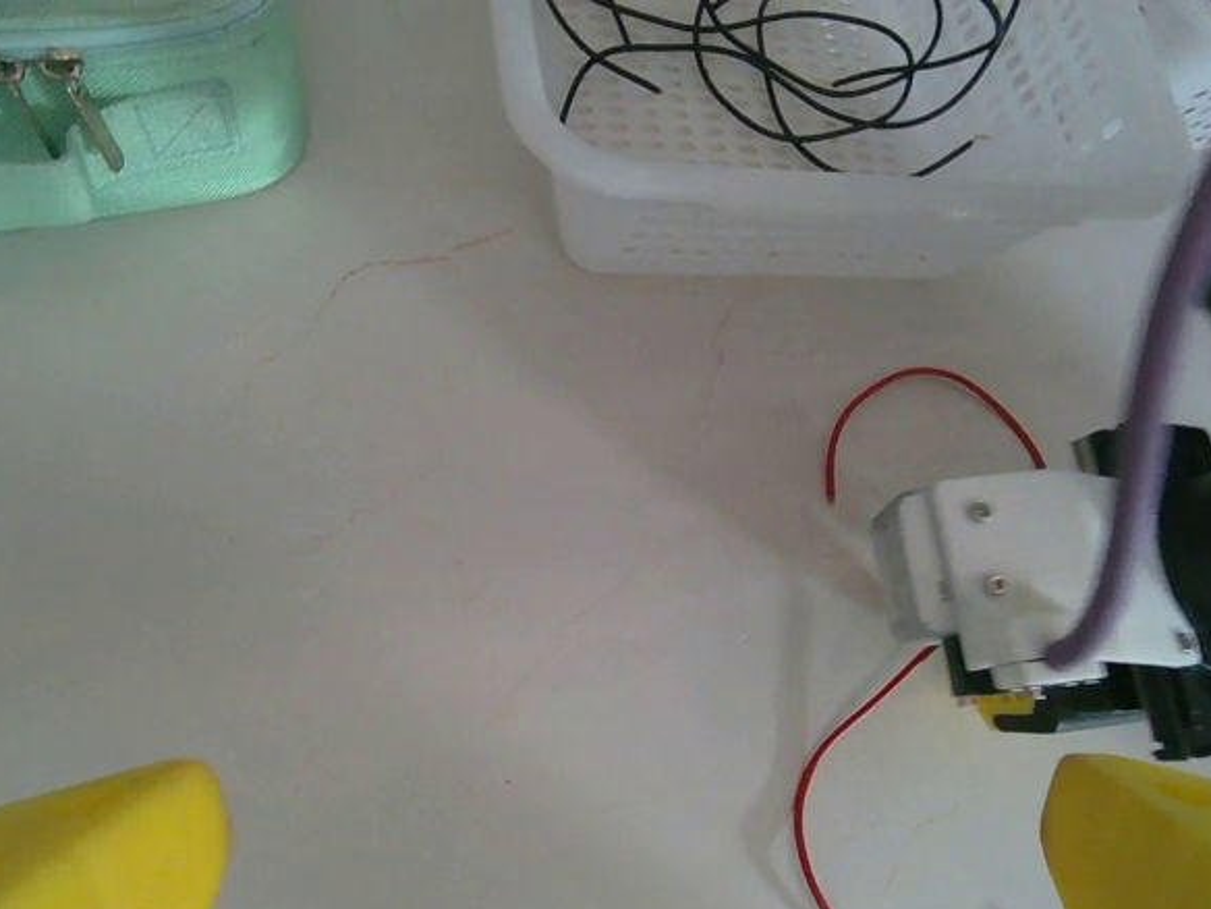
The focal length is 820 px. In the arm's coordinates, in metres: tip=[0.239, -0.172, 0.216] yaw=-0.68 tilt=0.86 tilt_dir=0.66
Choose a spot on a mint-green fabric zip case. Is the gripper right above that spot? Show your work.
Mint-green fabric zip case: at (100, 108)
Spot straight below the gripper: (484, 817)
Gap right in the picture ≈ -0.141 m
Gap up in the picture ≈ 0.214 m
Picture right, in the arm's axes = (cos(yaw), sin(yaw)) = (cos(-0.68), sin(-0.68)) = (0.778, -0.629)
Picture up, in the arm's axes = (-sin(yaw), cos(yaw)) = (0.629, 0.778)
Move = gap right · picture right + gap up · picture up = -0.141 · (0.778, -0.629) + 0.214 · (0.629, 0.778) = (0.025, 0.255) m
New position = tip + move = (0.239, -0.172) + (0.025, 0.255) = (0.264, 0.083) m
Distance to move = √(0.025² + 0.255²) = 0.256 m
Lined up (within 0.02 m)? 0.256 ≥ 0.02, so no
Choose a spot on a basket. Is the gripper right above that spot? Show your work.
Basket: at (666, 187)
Spot straight below the gripper: (484, 817)
Gap right in the picture ≈ 0.037 m
Gap up in the picture ≈ 0.177 m
Picture right, in the arm's axes = (cos(yaw), sin(yaw)) = (cos(-0.68), sin(-0.68)) = (0.778, -0.629)
Picture up, in the arm's axes = (-sin(yaw), cos(yaw)) = (0.629, 0.778)
Move = gap right · picture right + gap up · picture up = 0.037 · (0.778, -0.629) + 0.177 · (0.629, 0.778) = (0.140, 0.114) m
New position = tip + move = (0.239, -0.172) + (0.140, 0.114) = (0.379, -0.058) m
Distance to move = √(0.140² + 0.114²) = 0.181 m
Lined up (within 0.02 m)? 0.181 ≥ 0.02, so no
